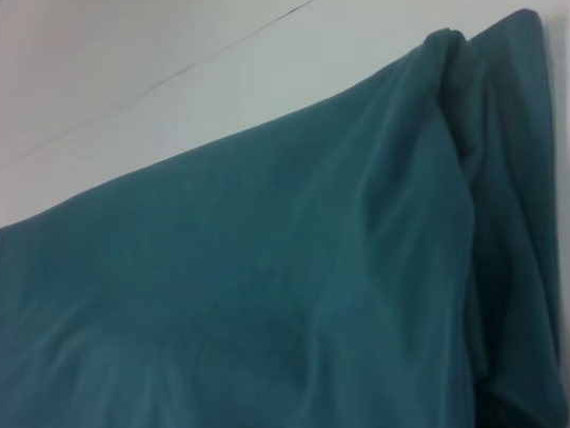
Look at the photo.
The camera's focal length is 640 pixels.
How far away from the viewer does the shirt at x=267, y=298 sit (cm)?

About 30.5 cm.

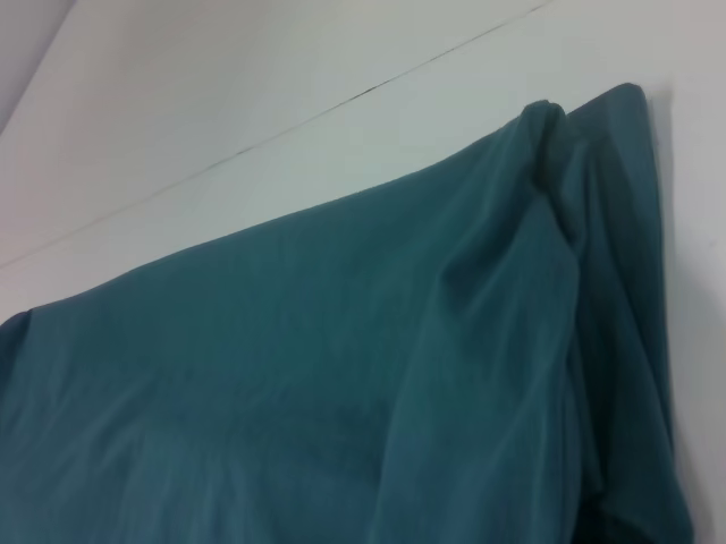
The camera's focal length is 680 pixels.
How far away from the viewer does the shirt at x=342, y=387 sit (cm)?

About 30.5 cm.

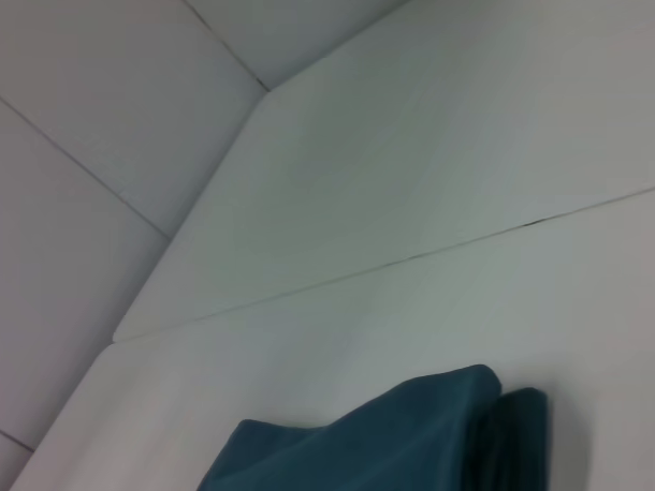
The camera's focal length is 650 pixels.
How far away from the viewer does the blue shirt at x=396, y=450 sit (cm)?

About 40.1 cm.

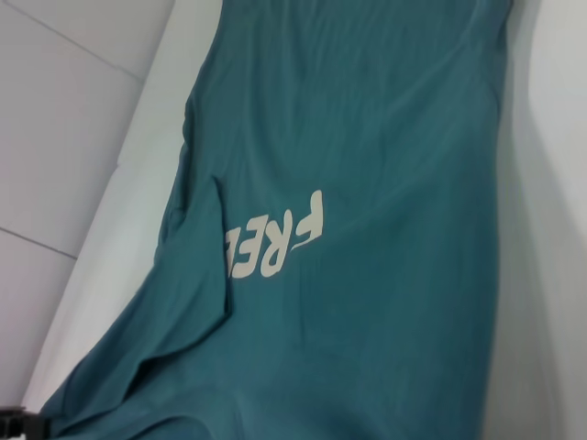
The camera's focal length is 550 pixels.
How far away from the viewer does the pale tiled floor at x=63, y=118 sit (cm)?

About 103.4 cm.

